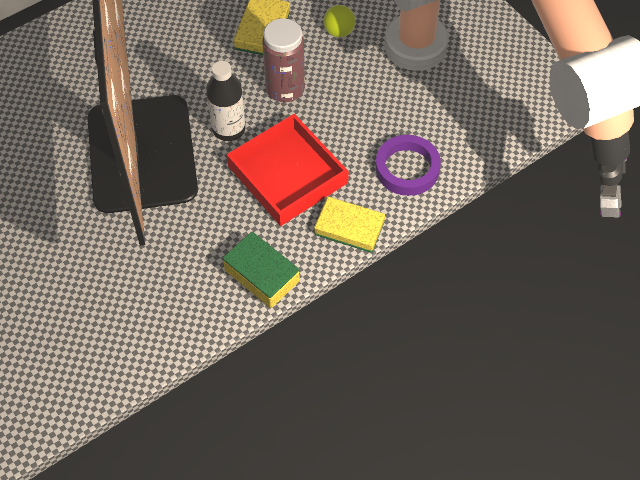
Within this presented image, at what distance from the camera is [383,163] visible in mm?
1808

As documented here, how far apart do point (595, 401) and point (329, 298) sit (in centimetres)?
67.1

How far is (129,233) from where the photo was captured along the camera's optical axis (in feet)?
5.804

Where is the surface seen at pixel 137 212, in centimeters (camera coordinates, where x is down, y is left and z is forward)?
(-3.8, 25.2, 153.0)

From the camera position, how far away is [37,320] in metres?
1.690

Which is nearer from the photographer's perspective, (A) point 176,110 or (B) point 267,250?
(B) point 267,250

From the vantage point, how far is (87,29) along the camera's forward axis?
6.528ft

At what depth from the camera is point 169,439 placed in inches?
99.22

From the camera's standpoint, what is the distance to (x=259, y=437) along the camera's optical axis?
8.274ft

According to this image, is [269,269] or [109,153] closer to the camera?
[269,269]

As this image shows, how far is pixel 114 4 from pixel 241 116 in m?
0.295

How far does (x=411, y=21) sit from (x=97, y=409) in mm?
818

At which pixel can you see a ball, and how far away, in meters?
[339, 21], 1.933 meters

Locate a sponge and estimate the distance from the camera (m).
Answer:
(349, 224), 1.748 m

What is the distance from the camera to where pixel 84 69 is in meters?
1.942

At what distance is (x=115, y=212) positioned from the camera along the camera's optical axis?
5.862ft

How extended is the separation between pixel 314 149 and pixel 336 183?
87 millimetres

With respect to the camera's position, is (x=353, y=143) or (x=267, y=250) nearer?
(x=267, y=250)

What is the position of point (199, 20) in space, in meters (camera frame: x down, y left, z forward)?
(-0.396, 0.218, 2.000)
